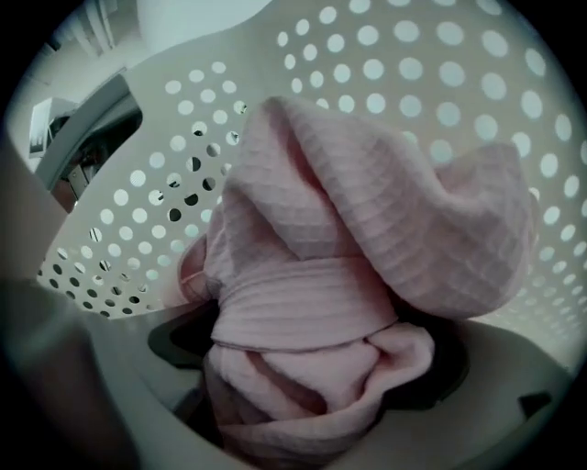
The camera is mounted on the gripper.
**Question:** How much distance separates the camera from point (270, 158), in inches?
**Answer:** 2.8 inches

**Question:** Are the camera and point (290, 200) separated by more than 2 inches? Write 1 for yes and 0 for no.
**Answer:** 1

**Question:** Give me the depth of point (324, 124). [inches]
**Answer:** 2.6 inches

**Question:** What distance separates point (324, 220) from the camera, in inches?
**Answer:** 2.7 inches

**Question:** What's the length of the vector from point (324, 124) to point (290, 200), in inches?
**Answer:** 1.9 inches

